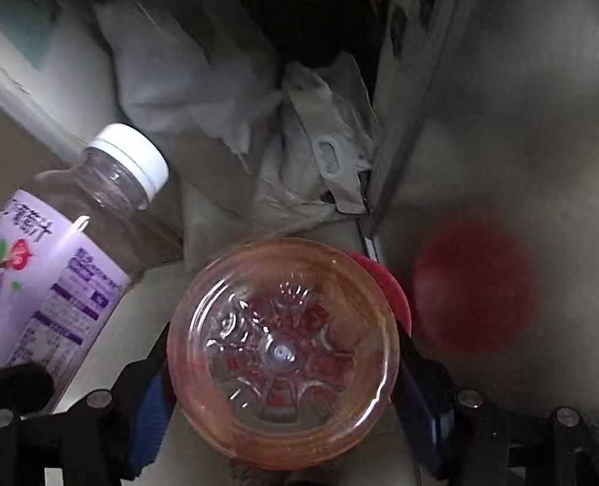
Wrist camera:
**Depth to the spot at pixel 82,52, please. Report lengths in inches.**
~13 in

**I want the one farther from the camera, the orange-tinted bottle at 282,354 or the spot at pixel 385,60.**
the spot at pixel 385,60

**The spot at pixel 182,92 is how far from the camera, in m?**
~0.36 m

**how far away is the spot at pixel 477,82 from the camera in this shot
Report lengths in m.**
~0.19 m

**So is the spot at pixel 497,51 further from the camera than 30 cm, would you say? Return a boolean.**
false

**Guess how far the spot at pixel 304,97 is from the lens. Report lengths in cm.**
~44 cm

